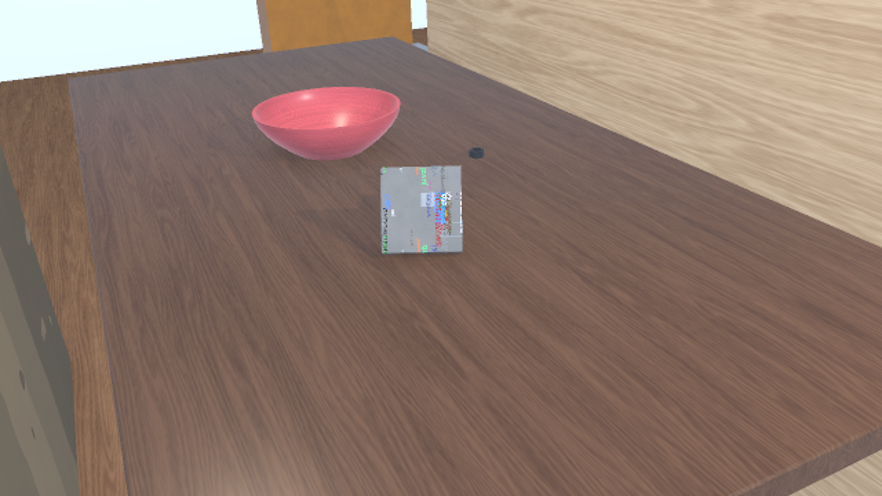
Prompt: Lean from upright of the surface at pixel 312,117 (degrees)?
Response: roughly 46 deg

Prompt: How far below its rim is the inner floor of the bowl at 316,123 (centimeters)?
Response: roughly 6.0 centimetres

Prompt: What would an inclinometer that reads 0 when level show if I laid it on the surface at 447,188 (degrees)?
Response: roughly 59 deg

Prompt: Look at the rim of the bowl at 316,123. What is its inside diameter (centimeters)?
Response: roughly 21.0 centimetres

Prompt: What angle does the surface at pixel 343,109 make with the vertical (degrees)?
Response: roughly 41 deg

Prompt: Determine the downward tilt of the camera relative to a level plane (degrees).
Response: roughly 27 deg

